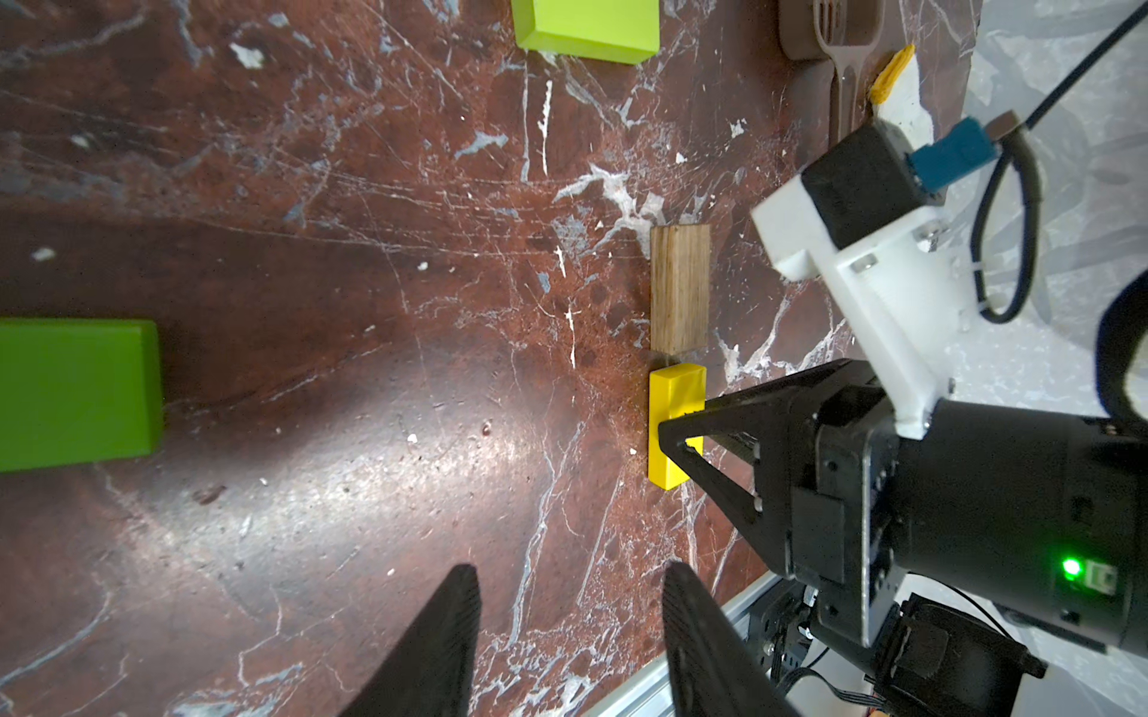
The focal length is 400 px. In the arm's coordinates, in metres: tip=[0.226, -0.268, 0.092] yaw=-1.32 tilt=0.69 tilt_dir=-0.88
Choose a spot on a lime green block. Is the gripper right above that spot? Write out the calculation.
Lime green block: at (109, 411)
Spot straight below the gripper: (448, 459)
Gap right in the image ≈ -0.082 m
Gap up in the image ≈ 0.039 m
Image right, in the arm's axes = (cos(yaw), sin(yaw)) = (cos(-1.32), sin(-1.32)) = (0.248, -0.969)
Image up, in the arm's axes = (-sin(yaw), cos(yaw)) = (0.969, 0.248)
Move = gap right · image right + gap up · image up = -0.082 · (0.248, -0.969) + 0.039 · (0.969, 0.248) = (0.017, 0.089) m
Target = tip + move = (0.226, -0.268) + (0.017, 0.089) = (0.243, -0.179) m
Distance to move = √(0.017² + 0.089²) = 0.091 m
Lined up (within 0.02 m)? 0.091 ≥ 0.02, so no
